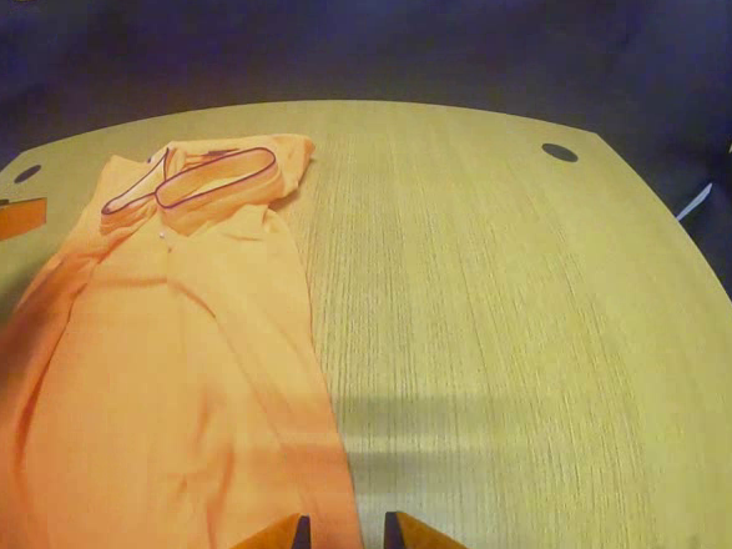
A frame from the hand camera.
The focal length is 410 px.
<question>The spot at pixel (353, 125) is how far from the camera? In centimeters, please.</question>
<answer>About 53.0 cm.</answer>
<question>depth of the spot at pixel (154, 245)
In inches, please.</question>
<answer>About 12.6 in from the camera.</answer>
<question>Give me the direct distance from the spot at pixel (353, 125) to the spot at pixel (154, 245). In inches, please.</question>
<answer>The distance is about 13.3 in.</answer>
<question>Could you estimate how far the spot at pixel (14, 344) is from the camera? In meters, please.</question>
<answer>About 0.236 m.</answer>
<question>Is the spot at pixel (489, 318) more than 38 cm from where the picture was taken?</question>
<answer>no</answer>
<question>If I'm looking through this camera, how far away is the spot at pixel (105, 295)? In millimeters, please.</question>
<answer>The camera is 280 mm from the spot at pixel (105, 295).</answer>
